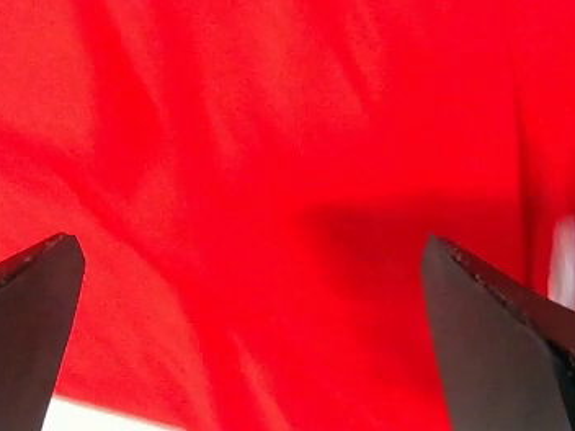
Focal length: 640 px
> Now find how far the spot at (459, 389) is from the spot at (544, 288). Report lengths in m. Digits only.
0.10
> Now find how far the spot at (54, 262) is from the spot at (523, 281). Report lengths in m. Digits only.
0.15
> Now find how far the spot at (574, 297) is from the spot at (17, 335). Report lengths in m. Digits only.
0.17
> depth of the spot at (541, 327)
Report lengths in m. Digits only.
0.09
